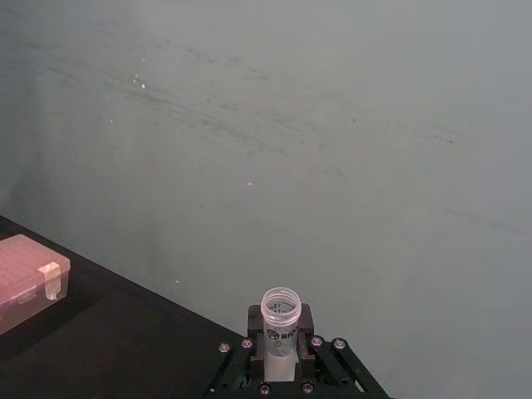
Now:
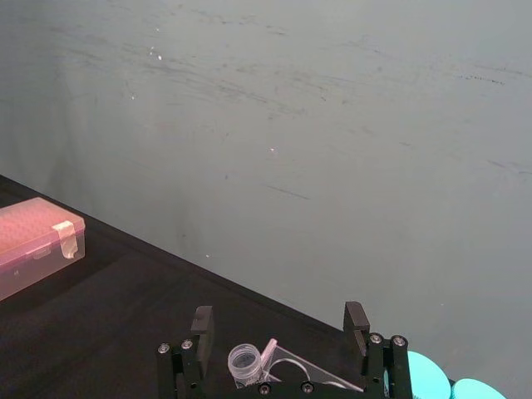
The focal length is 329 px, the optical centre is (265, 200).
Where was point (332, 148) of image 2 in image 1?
[307, 187]
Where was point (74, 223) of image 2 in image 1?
[60, 264]
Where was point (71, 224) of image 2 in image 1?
[57, 266]
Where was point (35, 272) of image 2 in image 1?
[17, 316]
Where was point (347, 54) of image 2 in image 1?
[326, 104]
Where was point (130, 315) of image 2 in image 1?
[116, 360]
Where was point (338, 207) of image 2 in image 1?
[310, 241]
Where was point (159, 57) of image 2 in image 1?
[142, 86]
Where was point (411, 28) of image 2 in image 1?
[383, 88]
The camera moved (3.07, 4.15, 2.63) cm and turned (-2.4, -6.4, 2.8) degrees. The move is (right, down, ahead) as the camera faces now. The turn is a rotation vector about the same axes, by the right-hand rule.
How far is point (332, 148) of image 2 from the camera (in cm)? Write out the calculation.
Same point in image 1: (307, 187)
Lens distortion: small
With the camera's turn undone = (307, 187) rotated by (2.4, 6.4, -2.8) degrees = (344, 170)
Shift in y = 170 - 148 = 22 px
Pixels from centre = 170 - 200 = -30 px
Depth = (focal length × move down - pixels from centre × move ahead) / shift = (329 × 4.15 - (-30) × 2.63) / 22 = (1365.35 - (-78.9)) / 22 = 1444.25 / 22 = 65.6 cm
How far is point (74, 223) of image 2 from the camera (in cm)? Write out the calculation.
Same point in image 1: (60, 264)
Lens distortion: small
With the camera's turn undone = (60, 264) rotated by (2.4, 6.4, -2.8) degrees = (112, 255)
Shift in x = 112 - 74 = 38 px
Pixels from centre = 112 - 265 = -153 px
Depth = (focal length × move right - pixels from centre × move ahead) / shift = (329 × 3.07 - (-153) × 2.63) / 38 = (1010.03 - (-402.39)) / 38 = 1412.42 / 38 = 37.2 cm
